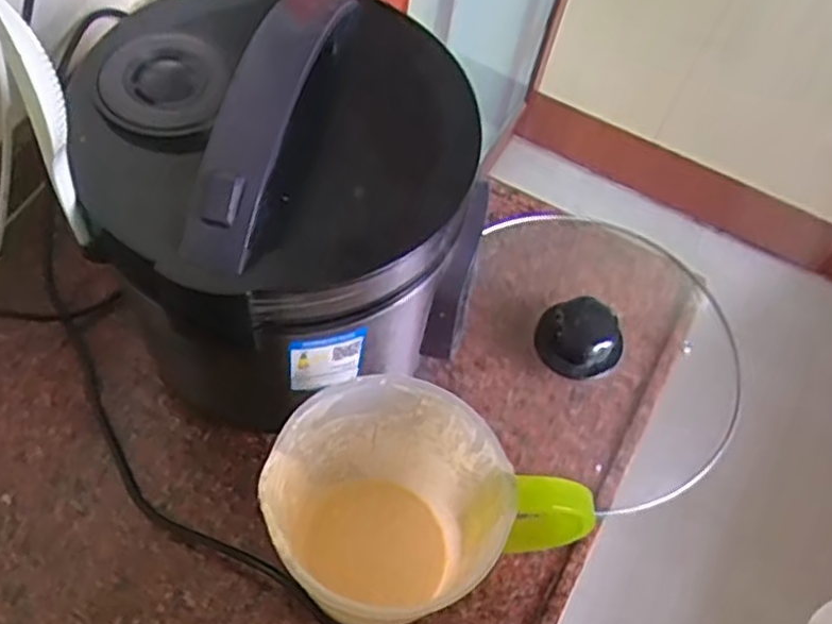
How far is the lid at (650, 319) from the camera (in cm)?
59.3
